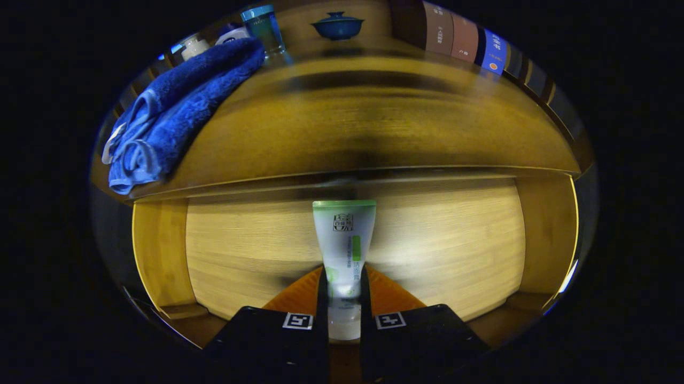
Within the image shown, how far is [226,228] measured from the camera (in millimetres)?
123

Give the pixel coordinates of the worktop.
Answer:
[373, 128]

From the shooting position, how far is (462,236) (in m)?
0.115

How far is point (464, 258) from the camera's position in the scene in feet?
0.381

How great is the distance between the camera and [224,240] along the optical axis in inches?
4.91

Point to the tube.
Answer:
[343,242]

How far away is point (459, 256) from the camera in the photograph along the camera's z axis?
11.6 cm

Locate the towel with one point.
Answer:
[176,106]

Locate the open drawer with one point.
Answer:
[427, 240]

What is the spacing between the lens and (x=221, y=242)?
12.5cm
